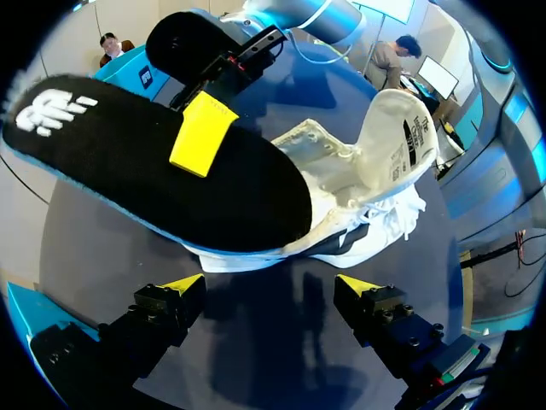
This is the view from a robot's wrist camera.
Range to pixel (165,140)? Give it in inches.
=> 2.7
what depth is pixel (212,127) at
Give it in inches.
=> 3.1
Tell me whether pixel (265,205) is closer to the camera than pixel (150,197).
=> nope
I'd like the distance from the camera to pixel (353,84). Give it in inches.
=> 15.6
